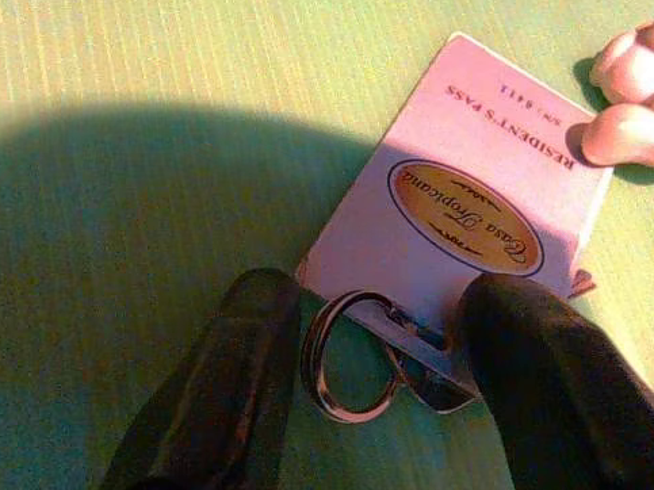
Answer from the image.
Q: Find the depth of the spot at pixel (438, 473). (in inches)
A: I'd say 3.9 inches.
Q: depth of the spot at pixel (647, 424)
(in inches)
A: Roughly 2.4 inches from the viewpoint.
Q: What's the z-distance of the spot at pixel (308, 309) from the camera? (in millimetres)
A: 106 millimetres or so.
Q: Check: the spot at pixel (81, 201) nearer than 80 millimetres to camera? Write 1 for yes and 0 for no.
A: 0
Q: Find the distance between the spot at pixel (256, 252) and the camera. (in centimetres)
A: About 11.2 centimetres from the camera.
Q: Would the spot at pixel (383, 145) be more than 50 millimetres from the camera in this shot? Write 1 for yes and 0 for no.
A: 1
